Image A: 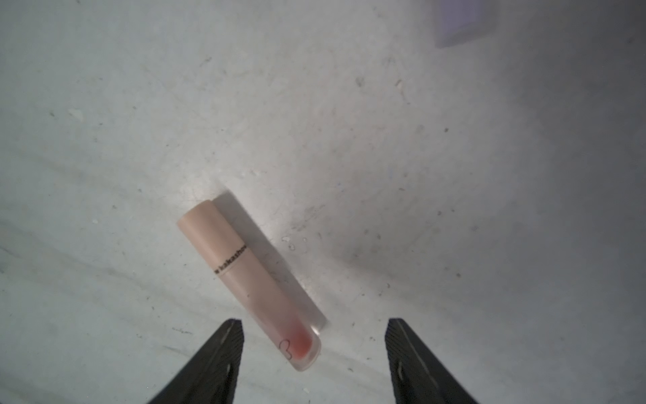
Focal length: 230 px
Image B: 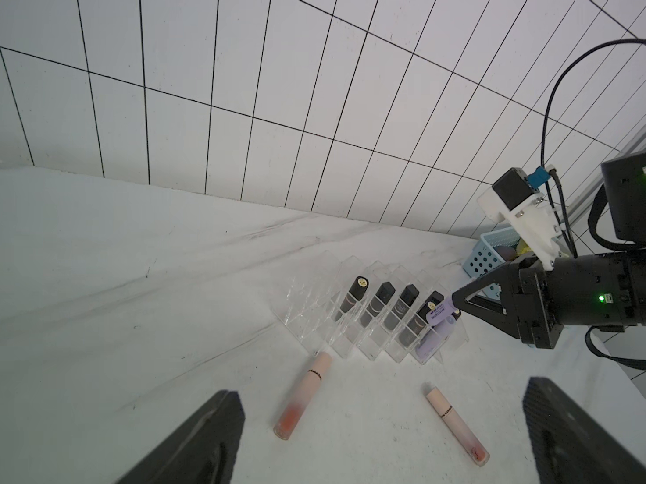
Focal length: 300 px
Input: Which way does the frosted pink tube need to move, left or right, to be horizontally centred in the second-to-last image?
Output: Right.
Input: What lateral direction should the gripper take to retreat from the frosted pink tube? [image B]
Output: Left.
